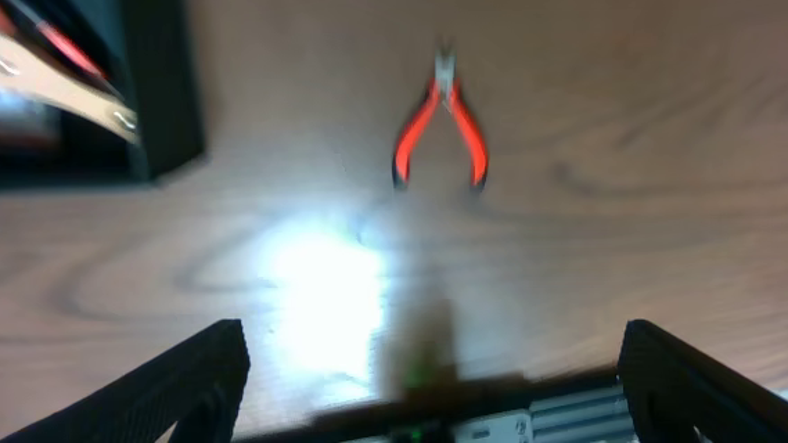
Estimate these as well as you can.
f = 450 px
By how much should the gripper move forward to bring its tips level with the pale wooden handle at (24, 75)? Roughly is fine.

That'd be 8 in.

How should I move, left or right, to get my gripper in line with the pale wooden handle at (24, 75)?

Should be left.

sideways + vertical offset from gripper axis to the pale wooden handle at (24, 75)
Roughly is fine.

Move 10 in to the left and 1 in up.

